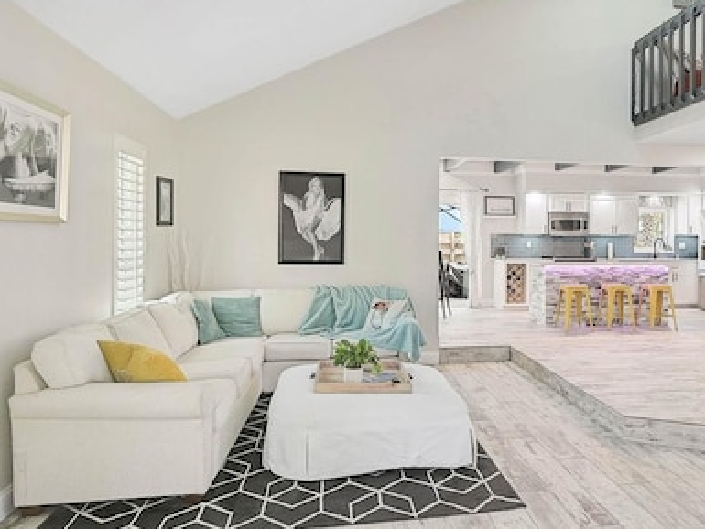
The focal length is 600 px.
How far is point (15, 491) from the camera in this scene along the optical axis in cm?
319

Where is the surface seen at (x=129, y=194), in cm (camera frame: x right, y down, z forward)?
(-171, -55, 494)

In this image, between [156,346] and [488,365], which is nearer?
[156,346]

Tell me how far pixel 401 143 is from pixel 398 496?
13.1ft

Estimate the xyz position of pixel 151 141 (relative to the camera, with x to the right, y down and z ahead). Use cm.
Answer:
(-170, -106, 540)

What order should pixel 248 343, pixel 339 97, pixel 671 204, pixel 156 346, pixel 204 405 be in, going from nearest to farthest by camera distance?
pixel 204 405 < pixel 156 346 < pixel 248 343 < pixel 339 97 < pixel 671 204

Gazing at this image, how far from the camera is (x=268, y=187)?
631 centimetres

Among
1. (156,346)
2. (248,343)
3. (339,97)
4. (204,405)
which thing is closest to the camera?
(204,405)

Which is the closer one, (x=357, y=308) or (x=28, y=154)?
(x=28, y=154)

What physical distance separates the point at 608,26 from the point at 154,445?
6129 millimetres

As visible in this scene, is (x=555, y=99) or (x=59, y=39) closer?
(x=59, y=39)

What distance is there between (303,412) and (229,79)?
3335mm

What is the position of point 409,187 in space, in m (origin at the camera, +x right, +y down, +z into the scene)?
(0.62, -0.82, 6.30)

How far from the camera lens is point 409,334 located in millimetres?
5256

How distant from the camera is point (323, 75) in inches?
245

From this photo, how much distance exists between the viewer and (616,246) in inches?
400

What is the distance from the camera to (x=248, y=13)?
164 inches

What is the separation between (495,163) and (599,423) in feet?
17.8

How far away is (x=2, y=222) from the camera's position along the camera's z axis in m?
3.20

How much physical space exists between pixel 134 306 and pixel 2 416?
5.98 feet

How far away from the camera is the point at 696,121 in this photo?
5.26m

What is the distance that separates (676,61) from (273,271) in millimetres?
4917

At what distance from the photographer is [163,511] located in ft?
10.5
